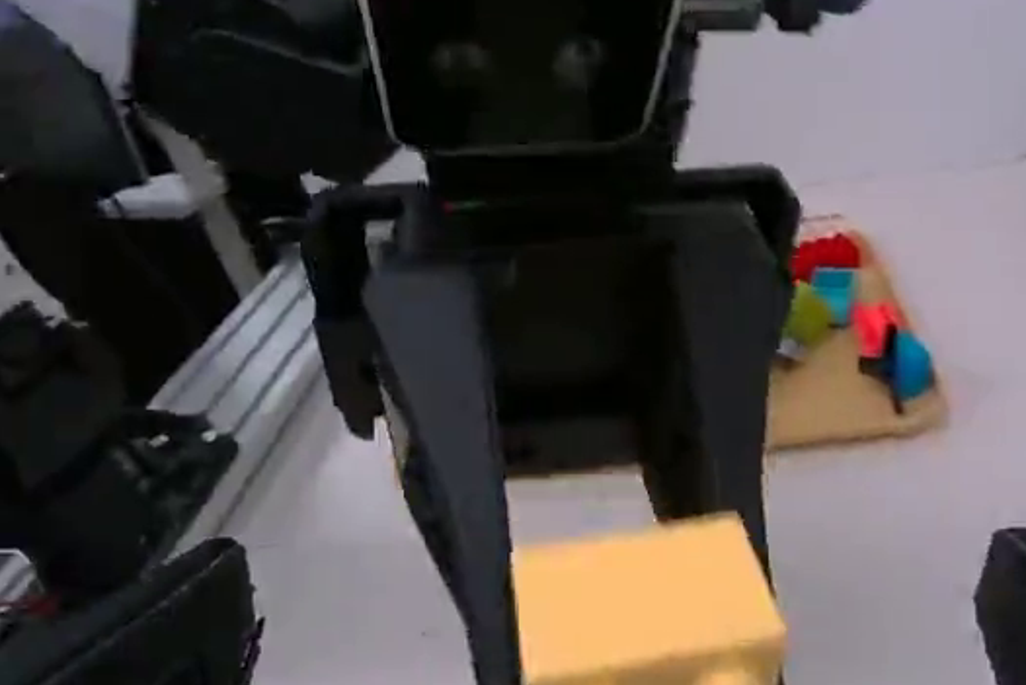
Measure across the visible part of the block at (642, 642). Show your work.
Actual span ~ 3.1 cm
Edge pixels: (520, 653), (785, 630)
Span in pixels = sqrt((785 - 520)**2 + (653 - 630)**2) = 266 px
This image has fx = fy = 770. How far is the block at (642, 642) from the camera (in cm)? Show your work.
Distance = focal length * actual span / span in pixels = 770 * 3.1 / 266 = 9.0 cm
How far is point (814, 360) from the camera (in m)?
0.559
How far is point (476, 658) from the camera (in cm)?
10.4
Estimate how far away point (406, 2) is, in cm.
9.4
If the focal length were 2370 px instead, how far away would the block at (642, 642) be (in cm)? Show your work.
Distance = focal length * actual span / span in pixels = 2370 * 3.1 / 266 = 27.6 cm
